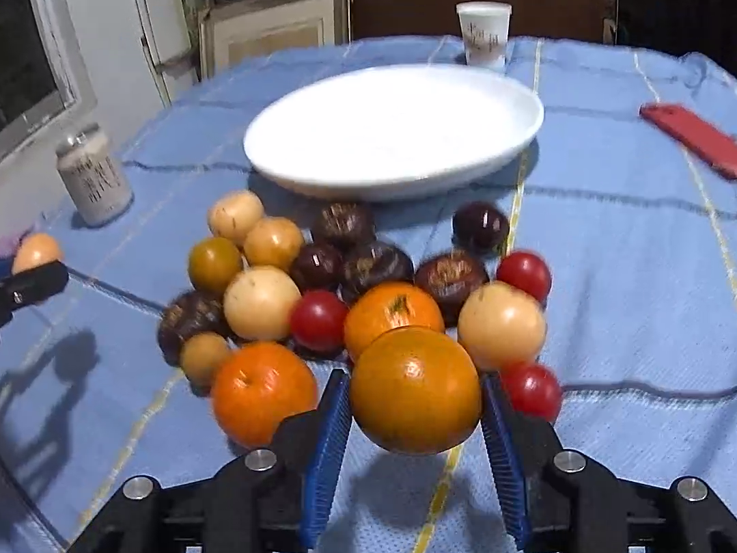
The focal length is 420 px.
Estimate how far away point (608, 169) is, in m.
0.314
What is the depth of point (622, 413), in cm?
16.7
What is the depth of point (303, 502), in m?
0.064
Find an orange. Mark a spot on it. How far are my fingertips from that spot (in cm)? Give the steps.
Where the fingertips would meet: at (420, 391), depth ≈ 12.9 cm
Orange: at (414, 391), depth ≈ 10.2 cm
Ahead = object depth - fingertip depth = 10.2 - 12.9 = -2.7 cm
Right of the fingertips ≈ -0.2 cm
Down from the fingertips ≈ -0.8 cm
Straight-line distance = √(ahead² + right² + down²) = √((-2.7)² + (-0.2)² + (-0.8)²) = 2.8 cm
